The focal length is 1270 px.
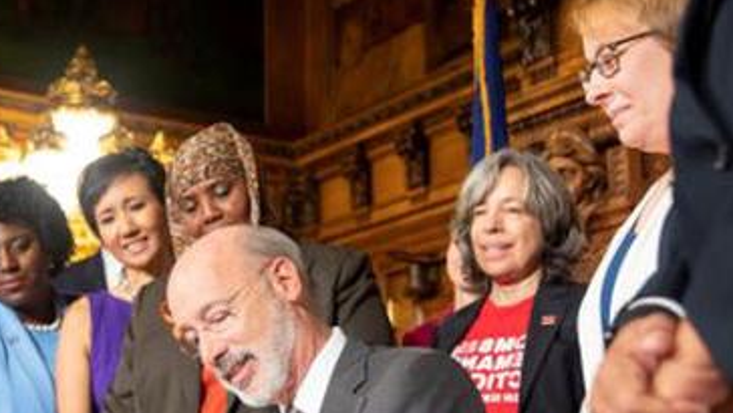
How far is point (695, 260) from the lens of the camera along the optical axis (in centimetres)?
106

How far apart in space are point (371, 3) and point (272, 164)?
1.52 meters

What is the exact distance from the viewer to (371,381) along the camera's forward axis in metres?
2.08

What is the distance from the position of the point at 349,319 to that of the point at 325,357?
67 cm

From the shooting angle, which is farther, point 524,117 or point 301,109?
point 301,109

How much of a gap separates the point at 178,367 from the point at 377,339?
45cm

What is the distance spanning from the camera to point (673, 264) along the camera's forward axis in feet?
3.84

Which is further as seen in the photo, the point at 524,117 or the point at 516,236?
the point at 524,117

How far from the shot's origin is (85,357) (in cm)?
322

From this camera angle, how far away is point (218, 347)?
2157 millimetres

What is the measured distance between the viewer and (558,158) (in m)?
4.24

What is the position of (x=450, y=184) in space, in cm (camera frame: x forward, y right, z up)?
(912, 58, 15)

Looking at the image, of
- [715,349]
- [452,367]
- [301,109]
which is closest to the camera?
[715,349]

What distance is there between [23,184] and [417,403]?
204cm

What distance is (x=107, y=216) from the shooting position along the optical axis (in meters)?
3.41

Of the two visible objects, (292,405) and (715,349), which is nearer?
(715,349)

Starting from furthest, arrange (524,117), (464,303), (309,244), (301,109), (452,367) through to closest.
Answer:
1. (301,109)
2. (524,117)
3. (464,303)
4. (309,244)
5. (452,367)

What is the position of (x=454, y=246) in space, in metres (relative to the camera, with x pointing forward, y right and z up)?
(3.64, 0.25, -0.11)

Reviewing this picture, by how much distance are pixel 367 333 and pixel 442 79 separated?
651 centimetres

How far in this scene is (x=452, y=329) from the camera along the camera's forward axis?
11.3ft

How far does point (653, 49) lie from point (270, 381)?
811 mm

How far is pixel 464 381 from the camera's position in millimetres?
2078

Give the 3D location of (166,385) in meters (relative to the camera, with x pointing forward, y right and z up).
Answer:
(2.83, -0.45, -0.40)
